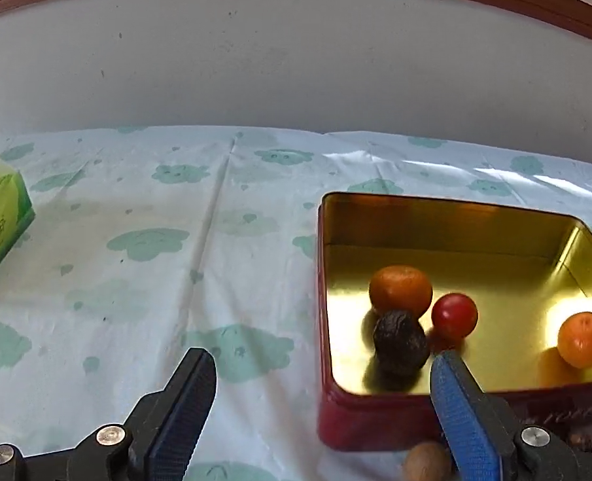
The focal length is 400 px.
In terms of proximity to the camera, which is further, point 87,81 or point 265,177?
point 87,81

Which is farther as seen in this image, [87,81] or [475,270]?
[87,81]

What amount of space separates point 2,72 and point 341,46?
0.646 meters

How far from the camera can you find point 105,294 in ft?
0.862

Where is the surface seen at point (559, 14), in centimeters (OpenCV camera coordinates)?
(45.1, -40.1, 50.9)

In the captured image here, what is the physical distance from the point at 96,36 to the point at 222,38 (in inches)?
8.91

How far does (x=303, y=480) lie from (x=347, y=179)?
31.6cm

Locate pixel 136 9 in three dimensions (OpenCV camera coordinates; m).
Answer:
(-0.266, -0.377, 0.545)

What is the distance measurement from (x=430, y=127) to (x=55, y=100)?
68.4 centimetres

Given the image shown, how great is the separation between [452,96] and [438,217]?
1.370 ft

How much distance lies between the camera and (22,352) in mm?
212

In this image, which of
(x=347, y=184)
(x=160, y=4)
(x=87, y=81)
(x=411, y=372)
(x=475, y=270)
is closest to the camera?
(x=411, y=372)

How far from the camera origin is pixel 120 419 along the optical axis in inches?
7.35

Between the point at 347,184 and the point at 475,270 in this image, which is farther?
the point at 347,184

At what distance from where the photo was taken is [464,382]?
9.5 centimetres

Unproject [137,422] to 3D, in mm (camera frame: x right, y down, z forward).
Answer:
(-38, 42, 82)

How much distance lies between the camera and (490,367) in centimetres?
22.6

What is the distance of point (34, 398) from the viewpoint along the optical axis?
187 mm

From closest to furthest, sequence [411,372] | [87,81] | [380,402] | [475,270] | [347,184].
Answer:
1. [380,402]
2. [411,372]
3. [475,270]
4. [347,184]
5. [87,81]

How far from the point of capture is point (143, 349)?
0.228m

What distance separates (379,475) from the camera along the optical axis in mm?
170

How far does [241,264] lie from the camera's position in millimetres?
300

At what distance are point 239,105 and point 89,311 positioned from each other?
18.83 inches
